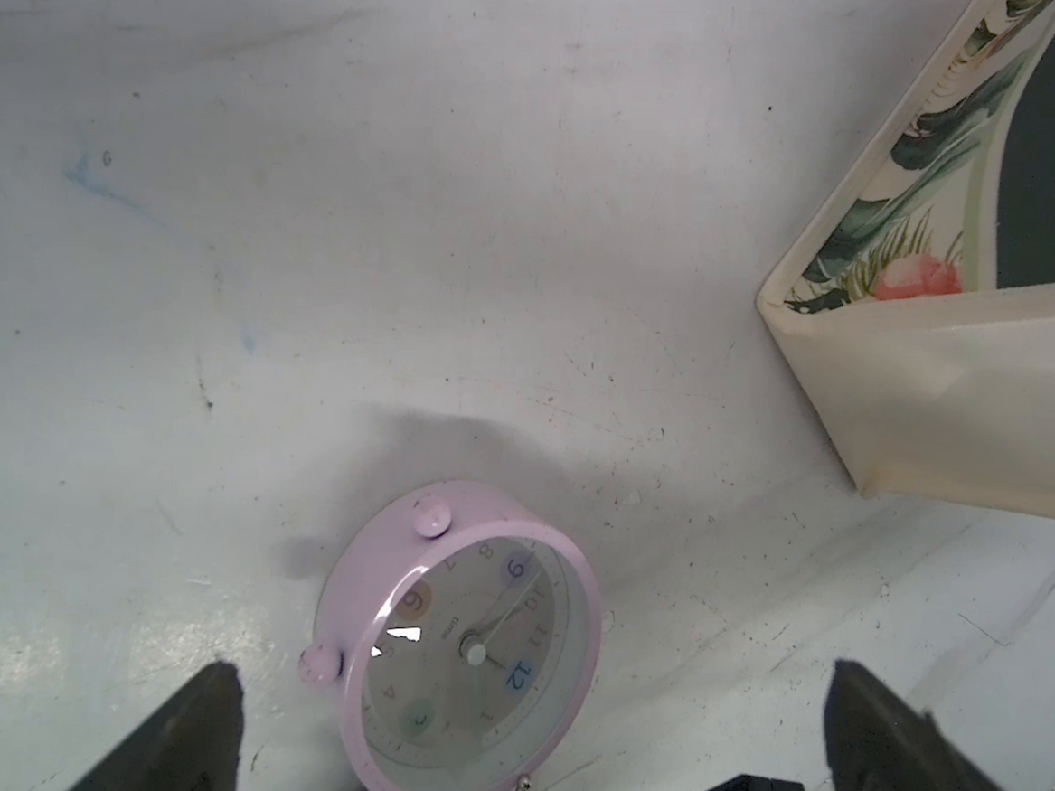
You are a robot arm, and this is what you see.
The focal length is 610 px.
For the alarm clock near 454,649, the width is 8.8 centimeters.
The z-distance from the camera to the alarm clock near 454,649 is 18.6 centimeters.
